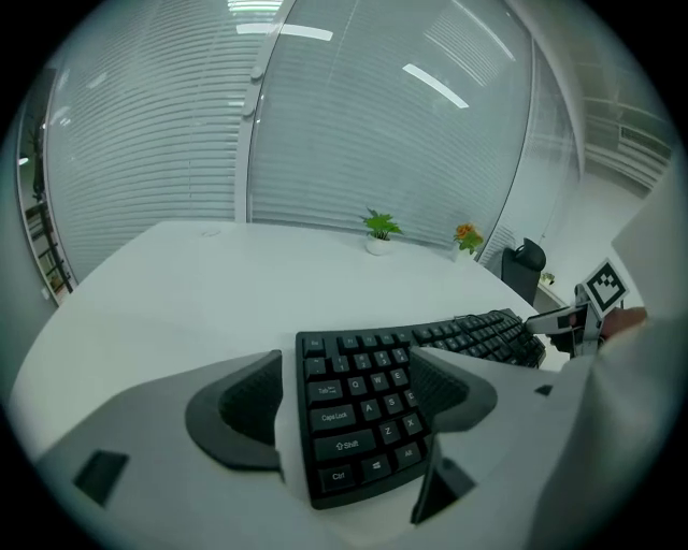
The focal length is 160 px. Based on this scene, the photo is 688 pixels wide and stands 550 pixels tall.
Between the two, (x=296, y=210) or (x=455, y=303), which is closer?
(x=455, y=303)

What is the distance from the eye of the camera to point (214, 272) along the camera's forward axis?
0.732 feet

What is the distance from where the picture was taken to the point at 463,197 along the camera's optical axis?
56.0 cm

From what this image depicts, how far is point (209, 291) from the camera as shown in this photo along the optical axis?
188 millimetres

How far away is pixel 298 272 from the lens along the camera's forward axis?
0.286 meters

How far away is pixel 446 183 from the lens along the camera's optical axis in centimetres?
49.7

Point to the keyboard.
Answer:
(361, 414)

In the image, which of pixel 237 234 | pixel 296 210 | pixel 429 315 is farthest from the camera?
pixel 296 210

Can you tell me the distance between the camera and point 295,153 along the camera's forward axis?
344mm

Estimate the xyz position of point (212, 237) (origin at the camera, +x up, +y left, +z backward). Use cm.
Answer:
(7.9, 30.0, -30.4)

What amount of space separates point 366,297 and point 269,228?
1.006 ft

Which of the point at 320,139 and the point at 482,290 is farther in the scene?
the point at 482,290

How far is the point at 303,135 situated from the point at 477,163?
672mm

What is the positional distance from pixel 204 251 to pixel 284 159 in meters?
0.287

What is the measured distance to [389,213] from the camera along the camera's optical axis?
1.639 feet

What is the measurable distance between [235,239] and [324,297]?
0.255 metres

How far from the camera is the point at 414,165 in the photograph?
0.431 meters

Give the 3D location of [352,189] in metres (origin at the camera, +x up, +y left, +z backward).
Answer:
(0.236, -0.021, -0.431)
